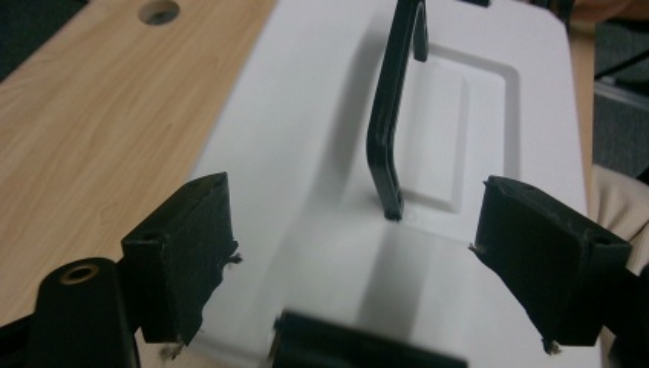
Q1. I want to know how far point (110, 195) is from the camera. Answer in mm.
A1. 297 mm, roughly.

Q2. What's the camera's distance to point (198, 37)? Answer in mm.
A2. It's about 388 mm away.

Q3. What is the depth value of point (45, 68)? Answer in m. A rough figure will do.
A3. About 0.36 m.

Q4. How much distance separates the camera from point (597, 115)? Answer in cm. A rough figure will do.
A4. It's about 103 cm away.

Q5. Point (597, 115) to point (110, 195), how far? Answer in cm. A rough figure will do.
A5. Estimated: 131 cm.

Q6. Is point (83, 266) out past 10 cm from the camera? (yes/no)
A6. No

